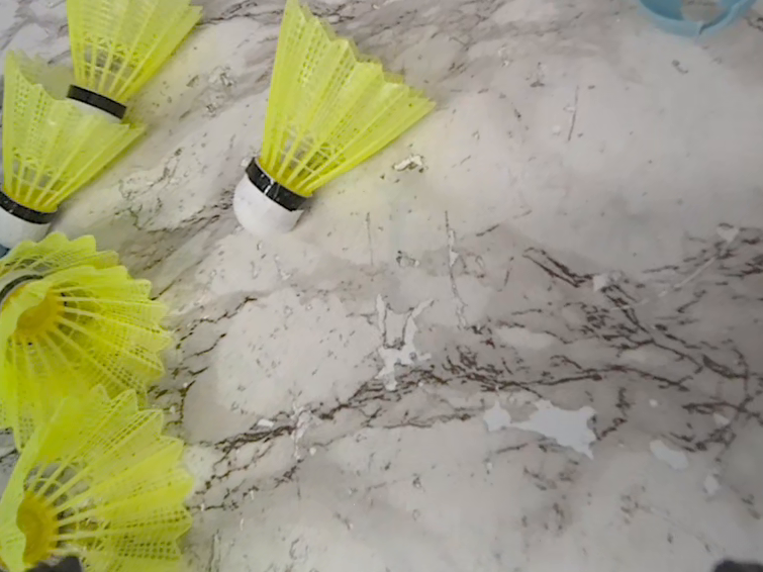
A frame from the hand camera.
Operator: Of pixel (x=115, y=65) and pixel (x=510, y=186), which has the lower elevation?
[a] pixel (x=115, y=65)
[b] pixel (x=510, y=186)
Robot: b
